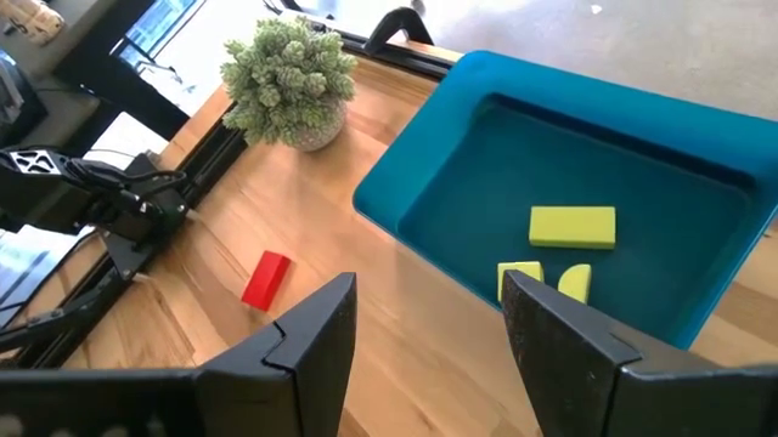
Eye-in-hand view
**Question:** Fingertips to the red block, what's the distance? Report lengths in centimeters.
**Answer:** 34.1 centimeters.

